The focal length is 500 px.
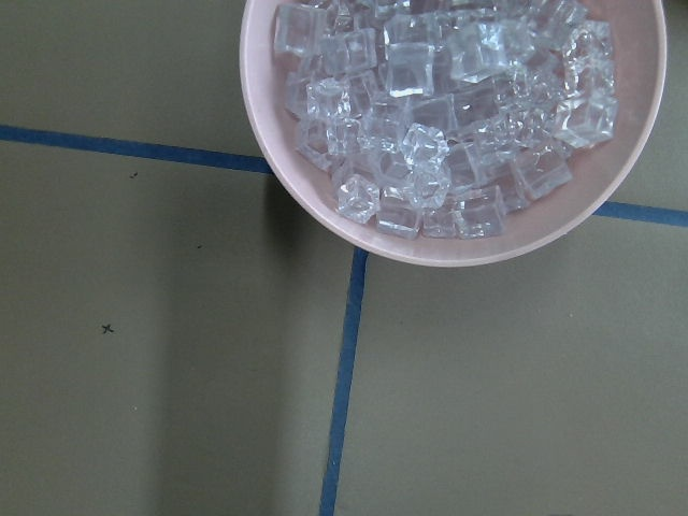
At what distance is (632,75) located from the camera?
0.26 m

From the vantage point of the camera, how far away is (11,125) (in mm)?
345

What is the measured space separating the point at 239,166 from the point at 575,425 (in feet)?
0.96

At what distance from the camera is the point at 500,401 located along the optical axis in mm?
345

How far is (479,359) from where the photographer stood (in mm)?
344

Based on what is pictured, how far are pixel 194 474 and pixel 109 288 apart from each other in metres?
0.14

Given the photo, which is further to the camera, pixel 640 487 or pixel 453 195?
pixel 640 487

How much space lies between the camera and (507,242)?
0.860 feet

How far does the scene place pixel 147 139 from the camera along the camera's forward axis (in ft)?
1.12

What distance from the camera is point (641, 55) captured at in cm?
25.2

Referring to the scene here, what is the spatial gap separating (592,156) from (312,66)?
0.521 ft

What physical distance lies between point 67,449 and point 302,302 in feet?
0.66

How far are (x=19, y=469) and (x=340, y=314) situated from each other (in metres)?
0.26

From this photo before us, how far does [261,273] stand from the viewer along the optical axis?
0.34 metres

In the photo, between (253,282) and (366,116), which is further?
(253,282)

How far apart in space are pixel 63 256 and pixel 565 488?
0.39m

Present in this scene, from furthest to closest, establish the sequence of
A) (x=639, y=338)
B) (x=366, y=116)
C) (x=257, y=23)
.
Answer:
(x=639, y=338) > (x=366, y=116) > (x=257, y=23)

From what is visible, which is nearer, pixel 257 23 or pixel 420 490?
pixel 257 23

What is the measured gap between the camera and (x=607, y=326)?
0.34 m

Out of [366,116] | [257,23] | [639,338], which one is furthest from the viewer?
[639,338]

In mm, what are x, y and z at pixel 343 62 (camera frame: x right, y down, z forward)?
(-1, -105, 271)

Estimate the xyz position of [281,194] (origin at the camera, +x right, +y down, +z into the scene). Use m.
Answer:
(-0.044, -0.043, 0.342)

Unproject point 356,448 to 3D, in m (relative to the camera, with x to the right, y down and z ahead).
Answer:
(0.008, 0.135, 0.349)
